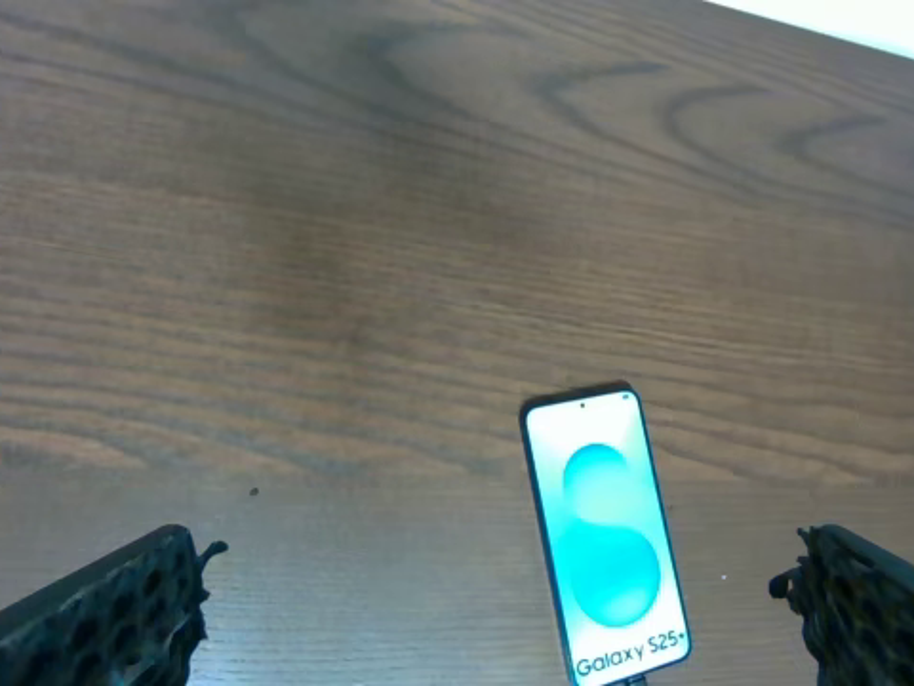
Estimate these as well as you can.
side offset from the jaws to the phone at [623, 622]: 2.8 inches right
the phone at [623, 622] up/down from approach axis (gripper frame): 8.5 inches down
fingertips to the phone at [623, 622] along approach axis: 6.6 inches
